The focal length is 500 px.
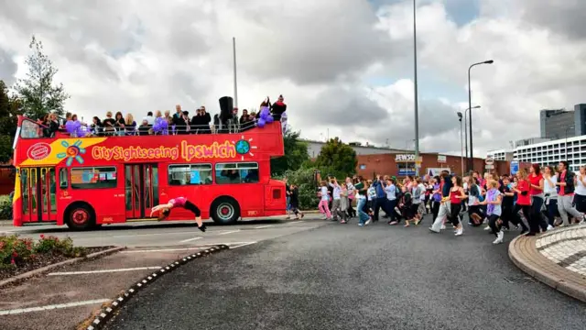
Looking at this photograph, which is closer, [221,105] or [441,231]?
[441,231]

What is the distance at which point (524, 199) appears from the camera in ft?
39.6

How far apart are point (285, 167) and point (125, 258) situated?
5642 cm

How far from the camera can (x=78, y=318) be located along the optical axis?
210 inches

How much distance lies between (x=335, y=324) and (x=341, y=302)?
3.04 ft

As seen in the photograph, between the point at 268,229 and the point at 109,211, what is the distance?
6.31 metres

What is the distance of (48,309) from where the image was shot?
5738mm

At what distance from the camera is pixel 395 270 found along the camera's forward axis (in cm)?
830

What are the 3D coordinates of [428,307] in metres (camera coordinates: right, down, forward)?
(1.63, 1.71, 5.95)

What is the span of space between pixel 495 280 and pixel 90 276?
20.4ft

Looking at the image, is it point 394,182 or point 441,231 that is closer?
point 441,231

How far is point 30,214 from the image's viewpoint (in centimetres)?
1794

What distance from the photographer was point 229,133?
19281mm

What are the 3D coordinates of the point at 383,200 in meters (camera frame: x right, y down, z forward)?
(3.38, 1.32, 18.56)

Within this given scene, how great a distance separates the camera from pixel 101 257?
970 centimetres

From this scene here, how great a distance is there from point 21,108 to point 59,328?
34.9 m

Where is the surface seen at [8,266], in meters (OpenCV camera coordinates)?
(-4.63, 1.65, 8.09)

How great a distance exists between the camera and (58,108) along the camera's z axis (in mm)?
34781

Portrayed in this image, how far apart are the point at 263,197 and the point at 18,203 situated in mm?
8826

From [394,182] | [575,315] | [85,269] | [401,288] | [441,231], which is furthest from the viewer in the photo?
[394,182]

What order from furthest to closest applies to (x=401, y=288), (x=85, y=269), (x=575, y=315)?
(x=85, y=269)
(x=401, y=288)
(x=575, y=315)

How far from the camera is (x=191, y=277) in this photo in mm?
7777
